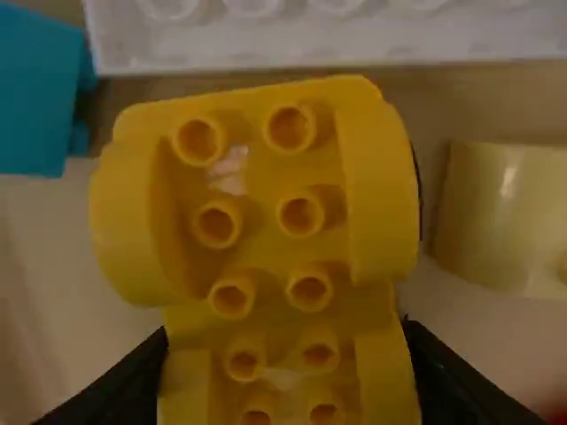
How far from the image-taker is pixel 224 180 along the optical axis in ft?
0.212

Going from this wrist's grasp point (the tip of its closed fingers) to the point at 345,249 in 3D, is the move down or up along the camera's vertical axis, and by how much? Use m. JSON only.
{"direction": "up", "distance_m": 0.028}

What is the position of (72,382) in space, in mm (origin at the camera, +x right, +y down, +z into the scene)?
(-71, 54, 111)

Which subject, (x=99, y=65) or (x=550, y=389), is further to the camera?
(x=550, y=389)

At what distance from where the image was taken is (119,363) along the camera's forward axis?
68 millimetres

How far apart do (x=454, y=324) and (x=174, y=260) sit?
82 mm

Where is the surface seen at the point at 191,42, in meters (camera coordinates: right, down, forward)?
(-0.021, -0.037, 0.072)

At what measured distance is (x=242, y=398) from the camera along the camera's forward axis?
7.7cm

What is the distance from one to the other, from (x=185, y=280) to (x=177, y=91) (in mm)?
46

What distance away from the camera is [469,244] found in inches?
3.13

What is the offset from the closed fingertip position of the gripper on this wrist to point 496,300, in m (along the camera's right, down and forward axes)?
(0.058, -0.010, 0.003)

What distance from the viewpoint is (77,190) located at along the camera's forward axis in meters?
0.092

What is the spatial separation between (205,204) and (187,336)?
3.0 centimetres

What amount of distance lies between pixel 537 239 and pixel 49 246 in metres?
0.123

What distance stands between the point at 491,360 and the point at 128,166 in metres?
0.112

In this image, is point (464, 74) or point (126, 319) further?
point (126, 319)

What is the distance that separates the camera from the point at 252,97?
0.064m

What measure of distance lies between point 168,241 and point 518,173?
2.81 inches

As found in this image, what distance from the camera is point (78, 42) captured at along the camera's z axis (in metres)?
0.067

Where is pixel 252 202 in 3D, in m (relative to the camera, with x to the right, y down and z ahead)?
(-0.007, -0.003, 0.065)

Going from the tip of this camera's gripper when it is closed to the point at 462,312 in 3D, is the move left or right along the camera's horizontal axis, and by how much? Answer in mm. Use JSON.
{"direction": "right", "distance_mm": 49}

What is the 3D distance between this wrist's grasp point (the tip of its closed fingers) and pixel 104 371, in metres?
0.064

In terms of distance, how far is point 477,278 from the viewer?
79mm

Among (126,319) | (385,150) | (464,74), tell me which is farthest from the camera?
(126,319)

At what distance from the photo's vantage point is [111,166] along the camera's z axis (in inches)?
2.44

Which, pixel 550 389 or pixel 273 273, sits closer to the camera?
pixel 273 273

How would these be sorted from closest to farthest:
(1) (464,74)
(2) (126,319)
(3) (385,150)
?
(3) (385,150) < (1) (464,74) < (2) (126,319)
